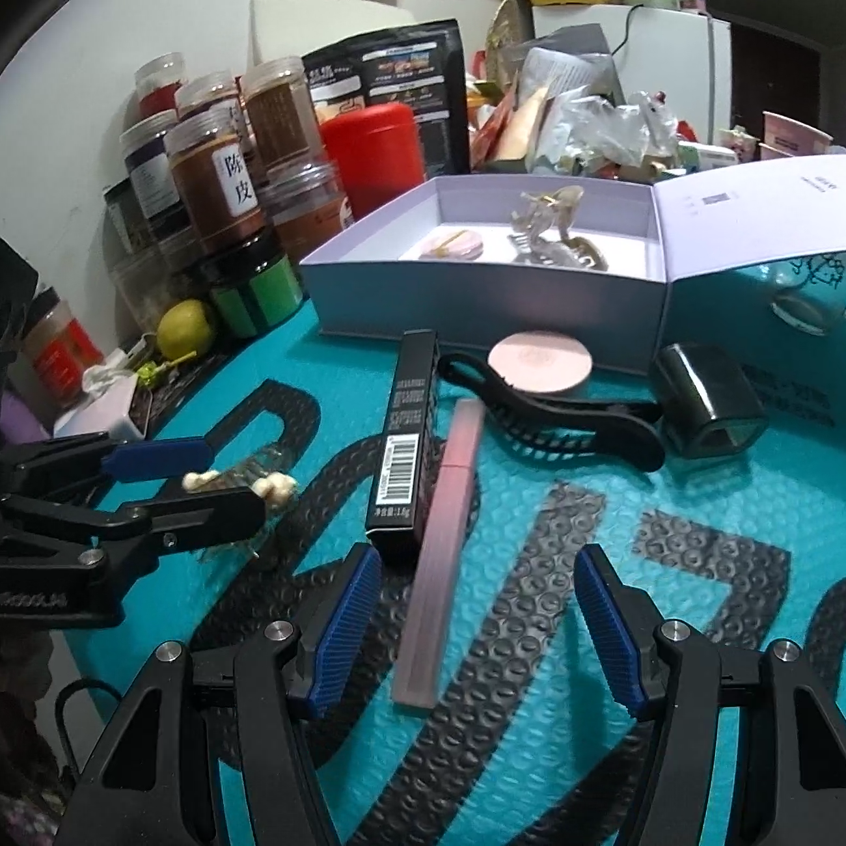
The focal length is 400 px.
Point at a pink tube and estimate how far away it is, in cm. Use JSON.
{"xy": [446, 546], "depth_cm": 13.7}
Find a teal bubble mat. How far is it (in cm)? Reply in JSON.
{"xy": [690, 595], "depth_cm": 12.4}
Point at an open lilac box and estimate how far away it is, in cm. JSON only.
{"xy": [485, 306], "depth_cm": 20.5}
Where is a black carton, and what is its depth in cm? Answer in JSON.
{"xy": [404, 449], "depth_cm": 15.1}
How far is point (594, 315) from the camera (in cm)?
18.7
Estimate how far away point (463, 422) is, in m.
0.176
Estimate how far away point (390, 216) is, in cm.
30.1
